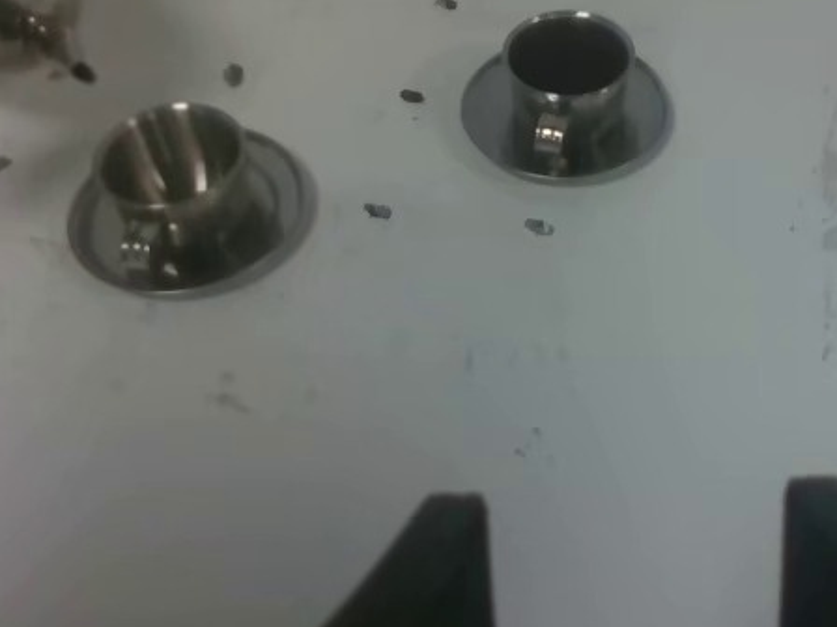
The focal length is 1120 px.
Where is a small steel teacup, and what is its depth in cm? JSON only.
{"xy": [169, 165], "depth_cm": 46.7}
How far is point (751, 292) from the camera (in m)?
0.459
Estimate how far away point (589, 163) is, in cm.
49.3
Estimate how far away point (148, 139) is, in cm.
46.2
